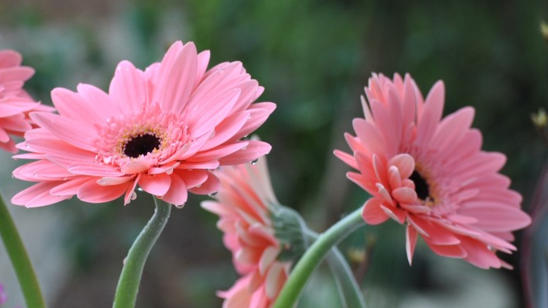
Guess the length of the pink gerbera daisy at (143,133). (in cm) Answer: 9.7 cm
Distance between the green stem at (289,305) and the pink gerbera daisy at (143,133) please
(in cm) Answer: 8.9 cm
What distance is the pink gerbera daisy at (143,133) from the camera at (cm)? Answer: 50.4 cm
